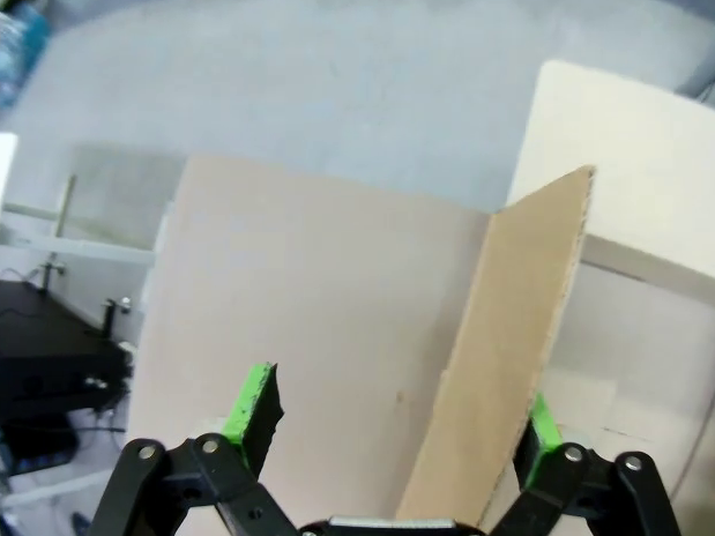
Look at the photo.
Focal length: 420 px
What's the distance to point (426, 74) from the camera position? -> Its depth is about 120.4 cm.
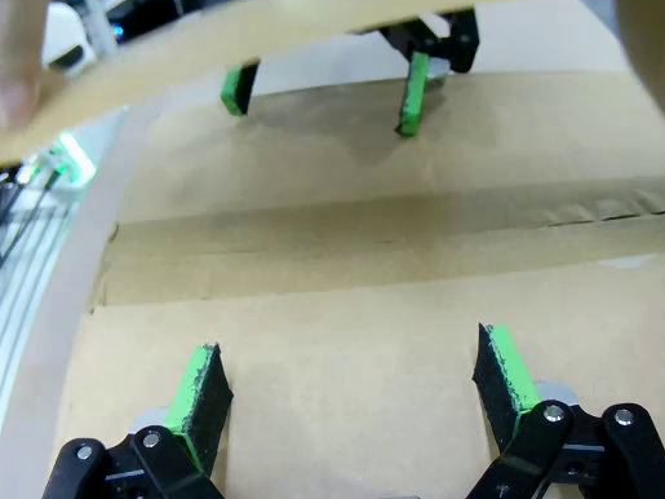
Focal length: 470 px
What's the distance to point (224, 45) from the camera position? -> Its depth is about 12.5 cm.
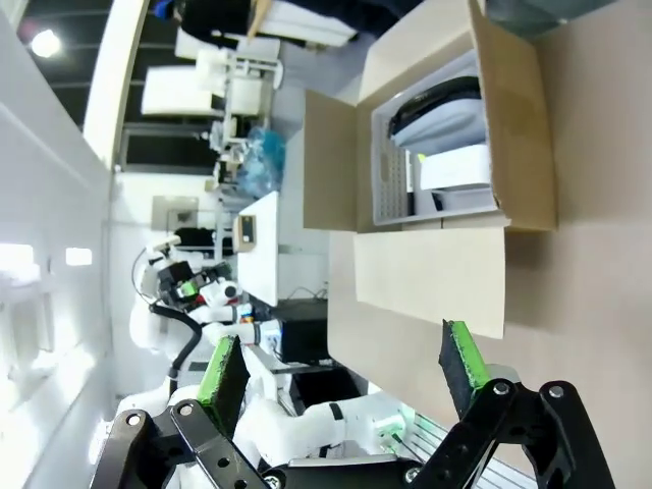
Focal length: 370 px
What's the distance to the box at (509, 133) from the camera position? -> Its depth is about 35.0 cm.
